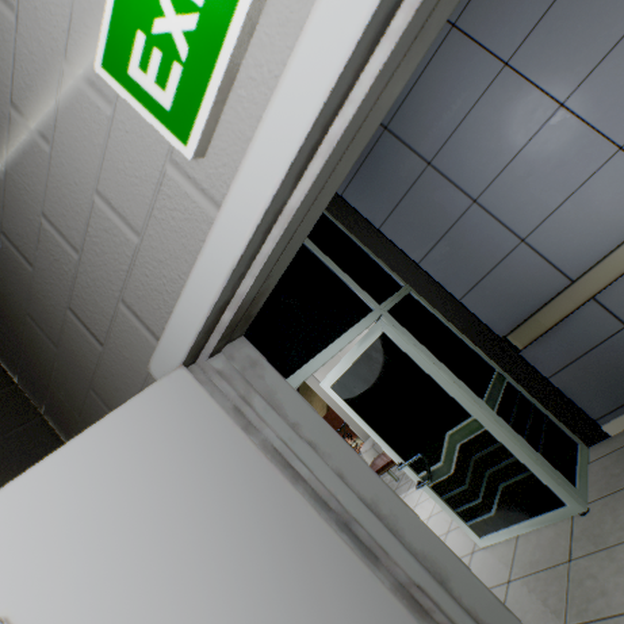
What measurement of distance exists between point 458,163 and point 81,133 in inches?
128

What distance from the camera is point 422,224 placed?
12.8ft

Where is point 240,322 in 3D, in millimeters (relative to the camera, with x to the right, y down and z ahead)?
(-185, 29, 1090)

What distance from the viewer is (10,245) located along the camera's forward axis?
1.26m

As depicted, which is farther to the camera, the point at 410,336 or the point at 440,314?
the point at 440,314

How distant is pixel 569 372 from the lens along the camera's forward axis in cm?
370

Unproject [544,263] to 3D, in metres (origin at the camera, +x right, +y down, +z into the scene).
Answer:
(1.81, -0.37, 3.54)

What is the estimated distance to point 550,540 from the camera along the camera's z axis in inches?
124

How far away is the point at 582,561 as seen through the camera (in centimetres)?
276

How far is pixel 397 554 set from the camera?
940 millimetres

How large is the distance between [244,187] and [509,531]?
12.5ft

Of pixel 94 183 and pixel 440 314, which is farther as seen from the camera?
pixel 440 314

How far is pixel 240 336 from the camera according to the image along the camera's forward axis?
118 cm

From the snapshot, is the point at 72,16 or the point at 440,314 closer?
the point at 72,16

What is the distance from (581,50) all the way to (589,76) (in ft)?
0.56

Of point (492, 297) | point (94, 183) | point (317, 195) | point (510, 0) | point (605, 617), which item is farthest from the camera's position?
point (492, 297)

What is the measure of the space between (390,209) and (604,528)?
285 centimetres

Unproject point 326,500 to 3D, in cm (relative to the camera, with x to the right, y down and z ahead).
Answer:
(3, 43, 97)

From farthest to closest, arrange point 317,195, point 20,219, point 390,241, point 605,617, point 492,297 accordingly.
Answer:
point 390,241
point 492,297
point 605,617
point 20,219
point 317,195

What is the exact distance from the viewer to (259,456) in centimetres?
89

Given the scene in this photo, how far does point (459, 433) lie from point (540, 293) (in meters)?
1.31

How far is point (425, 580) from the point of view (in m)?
0.93

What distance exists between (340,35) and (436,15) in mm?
210
